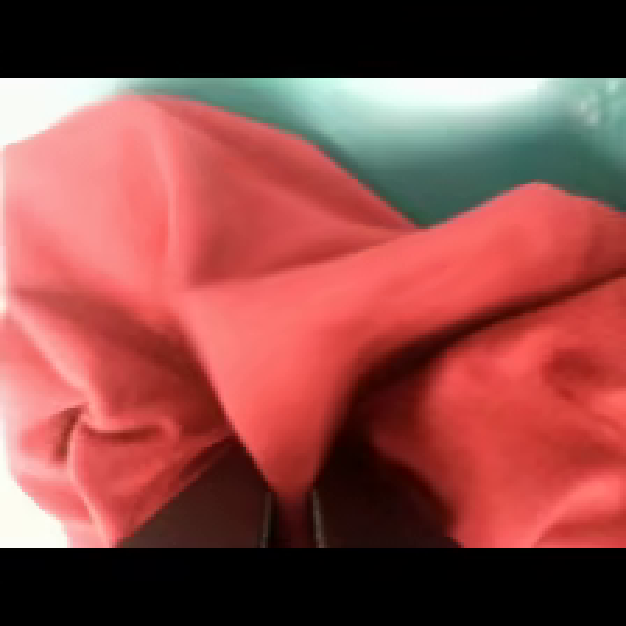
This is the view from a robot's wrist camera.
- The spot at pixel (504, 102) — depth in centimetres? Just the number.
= 17.6
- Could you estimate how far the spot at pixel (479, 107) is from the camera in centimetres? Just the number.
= 17.8
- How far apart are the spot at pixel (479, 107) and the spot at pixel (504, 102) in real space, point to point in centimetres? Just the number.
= 0.6
